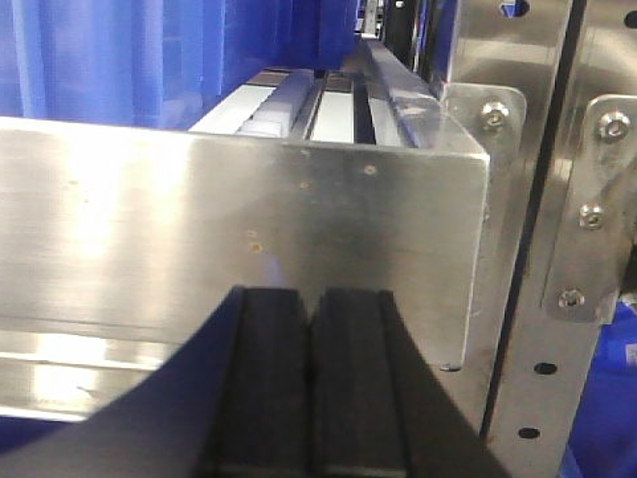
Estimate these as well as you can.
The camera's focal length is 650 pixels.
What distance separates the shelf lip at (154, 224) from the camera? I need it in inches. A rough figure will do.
Estimated at 8 inches.

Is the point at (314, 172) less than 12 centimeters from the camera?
no

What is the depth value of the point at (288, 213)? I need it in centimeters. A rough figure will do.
The point at (288, 213) sits about 20 centimeters away.

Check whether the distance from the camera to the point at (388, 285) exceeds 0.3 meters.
no

